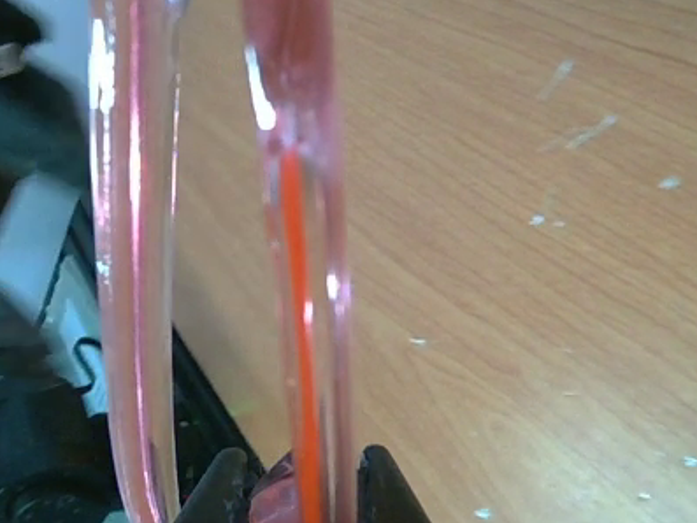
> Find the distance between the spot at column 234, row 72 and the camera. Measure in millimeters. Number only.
474
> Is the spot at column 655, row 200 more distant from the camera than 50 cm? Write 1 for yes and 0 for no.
0
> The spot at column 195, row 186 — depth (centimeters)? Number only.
50.0
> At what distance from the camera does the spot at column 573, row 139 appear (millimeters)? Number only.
287
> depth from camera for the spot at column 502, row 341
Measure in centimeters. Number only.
30.3
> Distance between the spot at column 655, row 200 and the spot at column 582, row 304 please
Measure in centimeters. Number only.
4.8
